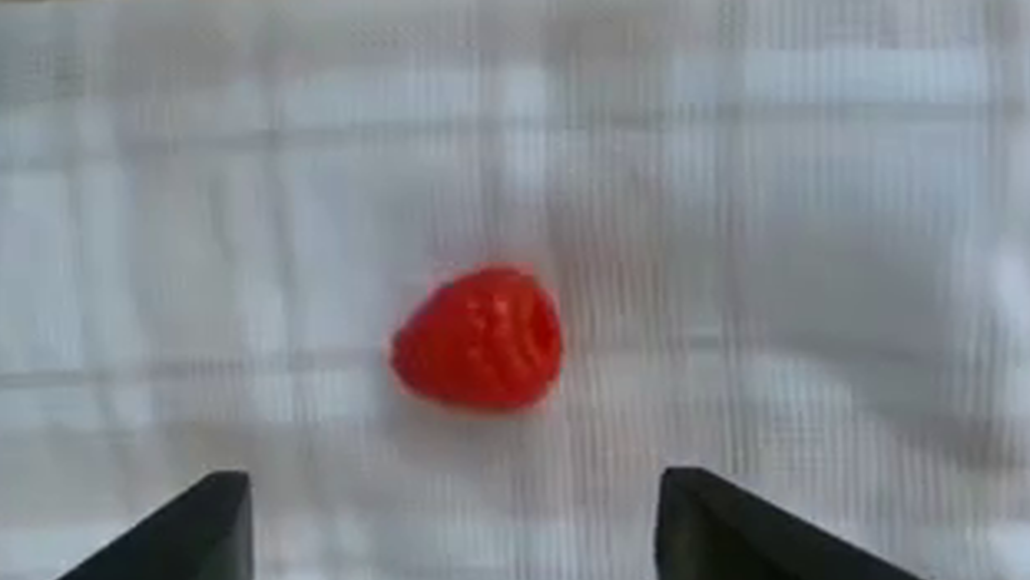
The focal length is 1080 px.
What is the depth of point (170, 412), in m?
0.195
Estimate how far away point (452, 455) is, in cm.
18.5
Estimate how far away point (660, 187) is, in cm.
16.9
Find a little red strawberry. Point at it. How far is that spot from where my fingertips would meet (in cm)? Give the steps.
Where the fingertips would meet: at (471, 514), depth: about 10.9 cm
Little red strawberry: at (475, 346), depth: about 17.2 cm
Ahead = object depth - fingertip depth = 17.2 - 10.9 = 6.3 cm
Right of the fingertips: about 0.7 cm
Down from the fingertips: about -1.6 cm
Straight-line distance = sqrt(ahead^2 + right^2 + down^2) = sqrt(6.3^2 + 0.7^2 + (-1.6)^2) = 6.5 cm
